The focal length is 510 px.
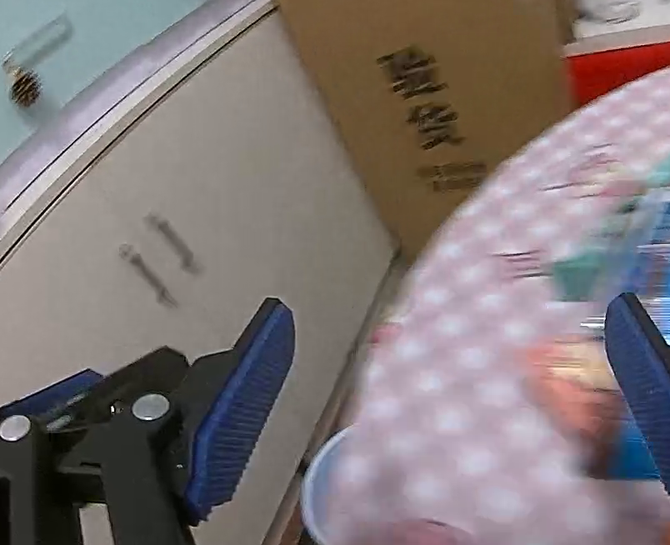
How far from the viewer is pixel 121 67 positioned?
78.4 cm

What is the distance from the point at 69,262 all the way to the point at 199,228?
245 millimetres

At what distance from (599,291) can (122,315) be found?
658 mm

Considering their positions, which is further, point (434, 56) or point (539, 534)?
point (434, 56)

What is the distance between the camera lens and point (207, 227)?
2.754ft

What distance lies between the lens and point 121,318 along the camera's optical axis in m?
0.707

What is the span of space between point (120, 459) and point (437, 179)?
1043 mm

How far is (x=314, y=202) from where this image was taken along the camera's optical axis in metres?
1.062

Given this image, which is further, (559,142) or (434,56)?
(434,56)

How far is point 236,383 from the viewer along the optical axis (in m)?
0.093

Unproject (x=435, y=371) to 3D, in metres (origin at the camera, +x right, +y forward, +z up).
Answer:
(0.046, 0.240, -0.048)

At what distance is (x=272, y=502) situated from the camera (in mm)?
947

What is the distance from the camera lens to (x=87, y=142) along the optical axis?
2.234 ft

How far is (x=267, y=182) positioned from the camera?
947 millimetres

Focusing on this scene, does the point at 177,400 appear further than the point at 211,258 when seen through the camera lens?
No

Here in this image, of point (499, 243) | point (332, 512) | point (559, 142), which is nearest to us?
point (332, 512)

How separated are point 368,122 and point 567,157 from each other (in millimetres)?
763

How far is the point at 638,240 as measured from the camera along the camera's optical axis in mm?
206

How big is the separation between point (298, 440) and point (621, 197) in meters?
0.887

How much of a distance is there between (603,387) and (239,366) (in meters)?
0.137

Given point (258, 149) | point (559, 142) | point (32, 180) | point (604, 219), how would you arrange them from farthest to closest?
point (258, 149)
point (32, 180)
point (559, 142)
point (604, 219)

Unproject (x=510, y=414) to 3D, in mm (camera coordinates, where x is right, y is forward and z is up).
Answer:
(71, 206, -63)

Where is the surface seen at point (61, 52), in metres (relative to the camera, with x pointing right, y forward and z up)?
(-0.452, 0.679, 0.308)
